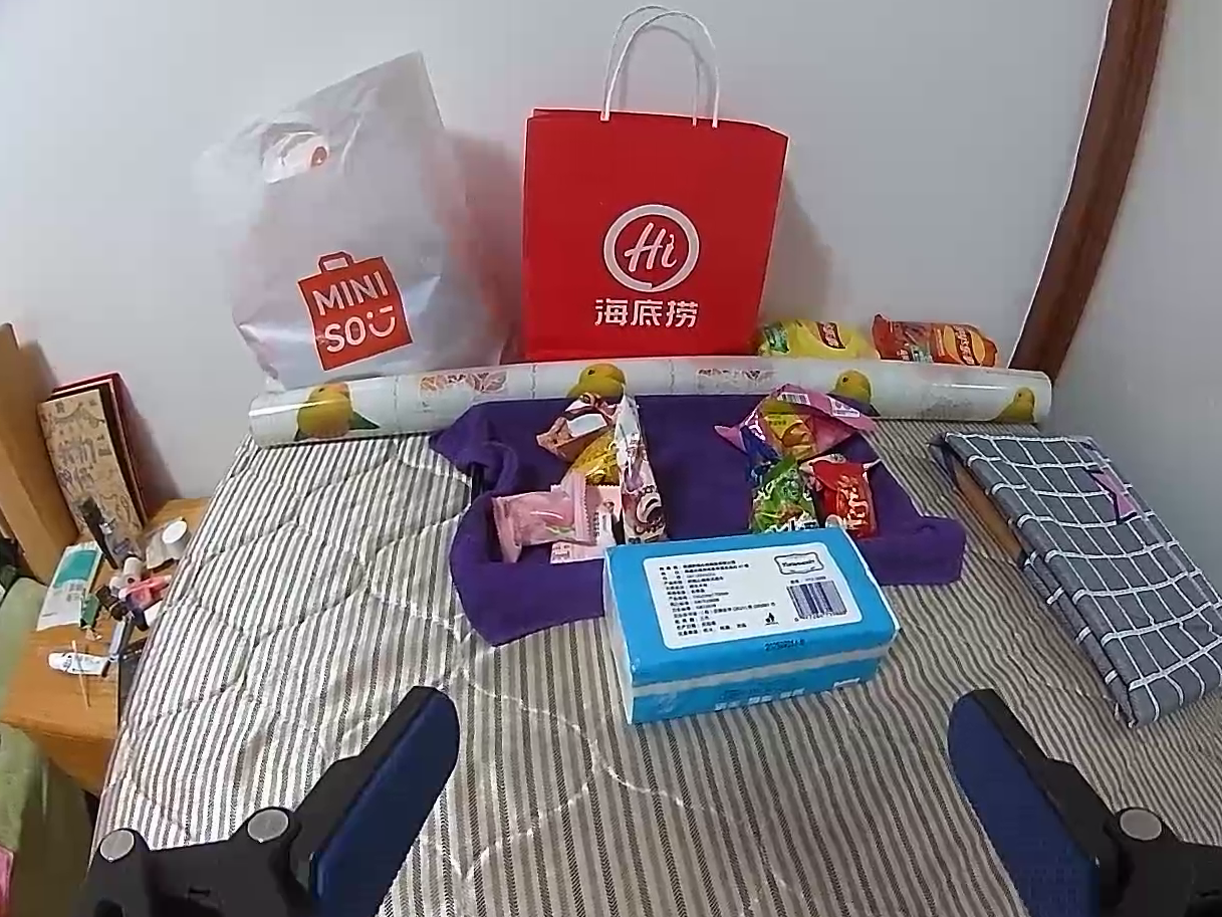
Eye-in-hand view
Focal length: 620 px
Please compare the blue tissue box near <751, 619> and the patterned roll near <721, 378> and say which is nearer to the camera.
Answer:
The blue tissue box
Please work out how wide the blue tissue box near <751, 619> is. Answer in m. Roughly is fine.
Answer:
0.10 meters
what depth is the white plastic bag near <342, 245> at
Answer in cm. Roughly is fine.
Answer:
40 centimeters
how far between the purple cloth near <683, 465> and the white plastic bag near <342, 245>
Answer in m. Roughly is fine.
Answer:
0.35 meters
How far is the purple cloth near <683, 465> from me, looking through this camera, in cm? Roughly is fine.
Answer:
52 centimeters
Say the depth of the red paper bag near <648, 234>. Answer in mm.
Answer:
497 millimeters
